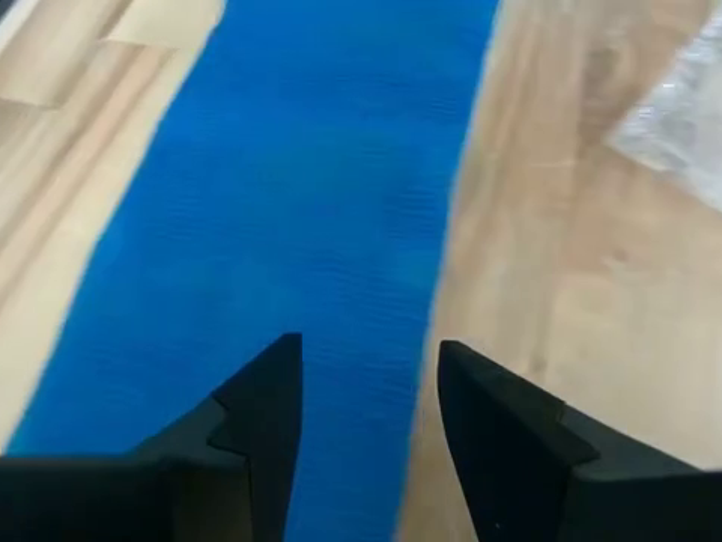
What is the depth value of pixel (x=378, y=478) in centimeters? Tell me briefly.
Pixel (x=378, y=478) has a depth from the camera of 11.5 centimetres.
What is the depth value of pixel (x=624, y=131) in centimeters? Tell me briefly.
Pixel (x=624, y=131) has a depth from the camera of 15.4 centimetres.
What is the depth value of pixel (x=385, y=253) in centimeters? Tell me briefly.
Pixel (x=385, y=253) has a depth from the camera of 13.8 centimetres.
What is the depth value of pixel (x=567, y=60) in centimeters? Tell me briefly.
Pixel (x=567, y=60) has a depth from the camera of 16.7 centimetres.
What is the depth value of pixel (x=331, y=80) in centimeters? Tell me briefly.
Pixel (x=331, y=80) has a depth from the camera of 16.5 centimetres.
